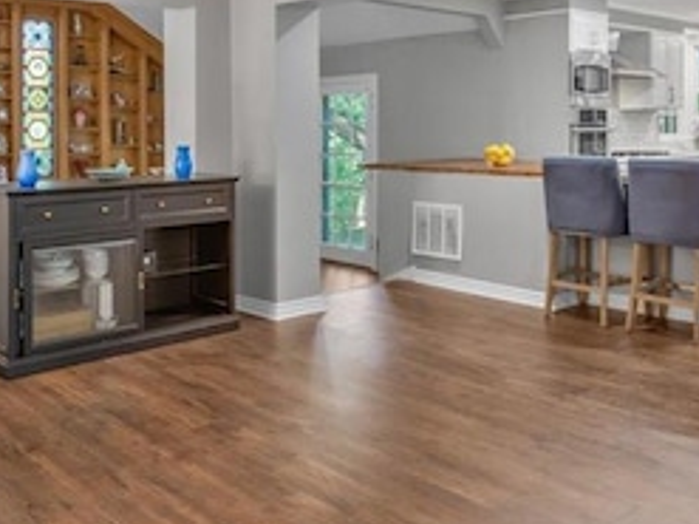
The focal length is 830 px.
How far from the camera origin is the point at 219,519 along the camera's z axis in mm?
2640

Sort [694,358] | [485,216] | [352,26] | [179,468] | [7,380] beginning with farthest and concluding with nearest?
[352,26] → [485,216] → [694,358] → [7,380] → [179,468]

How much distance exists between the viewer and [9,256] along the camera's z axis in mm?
3879

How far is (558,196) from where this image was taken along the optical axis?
5270 mm

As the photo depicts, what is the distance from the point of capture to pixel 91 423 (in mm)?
3391

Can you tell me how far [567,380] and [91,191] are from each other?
8.22 feet

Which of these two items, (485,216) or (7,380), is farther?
(485,216)

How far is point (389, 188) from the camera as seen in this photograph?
6.77m

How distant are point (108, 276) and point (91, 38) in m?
4.68

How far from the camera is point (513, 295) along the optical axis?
596 centimetres

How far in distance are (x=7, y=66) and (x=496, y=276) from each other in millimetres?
4985

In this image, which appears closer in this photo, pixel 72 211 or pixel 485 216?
pixel 72 211

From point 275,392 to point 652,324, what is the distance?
2.63m

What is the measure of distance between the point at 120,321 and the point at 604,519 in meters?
2.64

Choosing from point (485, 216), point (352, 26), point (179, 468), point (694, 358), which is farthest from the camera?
point (352, 26)

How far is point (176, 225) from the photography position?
4.65m

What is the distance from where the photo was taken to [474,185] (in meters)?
6.09

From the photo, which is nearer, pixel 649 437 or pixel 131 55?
pixel 649 437

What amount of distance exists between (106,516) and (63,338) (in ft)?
5.72

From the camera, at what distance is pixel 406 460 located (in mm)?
3174

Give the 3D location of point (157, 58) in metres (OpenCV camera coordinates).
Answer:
(-2.12, -2.23, 8.65)

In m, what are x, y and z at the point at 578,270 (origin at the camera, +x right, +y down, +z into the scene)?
(1.48, 0.02, 5.83)

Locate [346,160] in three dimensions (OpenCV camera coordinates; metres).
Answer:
(-0.06, -1.02, 8.07)
